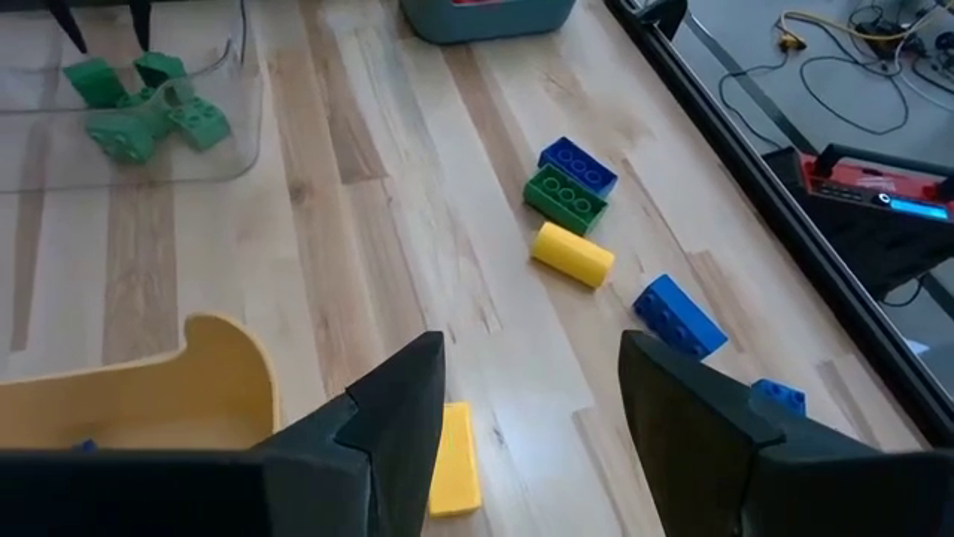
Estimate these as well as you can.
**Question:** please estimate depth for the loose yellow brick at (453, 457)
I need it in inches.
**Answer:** Around 11.0 in

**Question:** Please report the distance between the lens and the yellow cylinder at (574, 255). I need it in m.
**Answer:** Around 0.370 m

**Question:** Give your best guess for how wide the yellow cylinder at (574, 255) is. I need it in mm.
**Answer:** Around 32 mm

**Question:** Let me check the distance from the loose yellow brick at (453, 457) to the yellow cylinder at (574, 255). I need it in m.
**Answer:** Around 0.173 m

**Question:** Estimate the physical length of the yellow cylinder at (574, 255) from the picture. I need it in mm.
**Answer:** Around 64 mm

